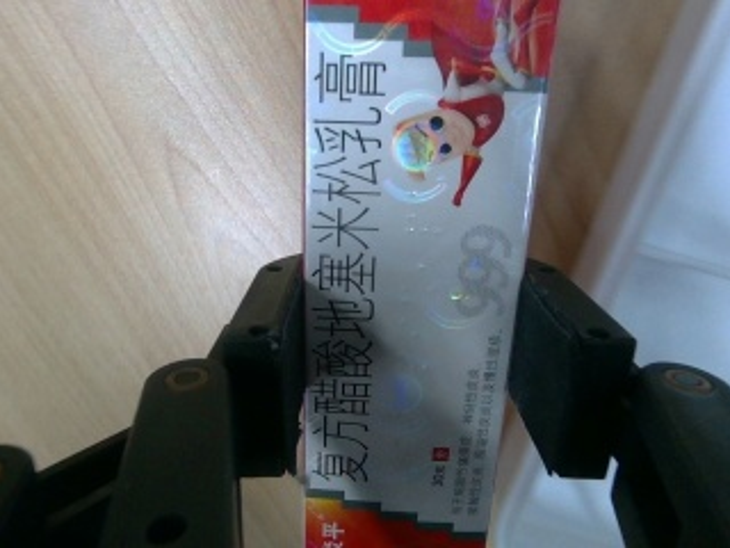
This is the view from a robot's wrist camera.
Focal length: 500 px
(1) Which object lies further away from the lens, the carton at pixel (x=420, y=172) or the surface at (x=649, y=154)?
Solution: The surface at (x=649, y=154) is further.
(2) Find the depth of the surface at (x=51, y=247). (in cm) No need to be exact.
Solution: 16 cm.
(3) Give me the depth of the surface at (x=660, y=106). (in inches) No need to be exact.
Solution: I'd estimate 6 in.
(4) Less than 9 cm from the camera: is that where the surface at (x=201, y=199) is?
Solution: no
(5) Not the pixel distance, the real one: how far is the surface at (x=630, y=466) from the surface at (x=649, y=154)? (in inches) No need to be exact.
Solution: About 4 in.
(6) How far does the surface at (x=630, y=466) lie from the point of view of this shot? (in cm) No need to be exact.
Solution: About 7 cm from the camera.
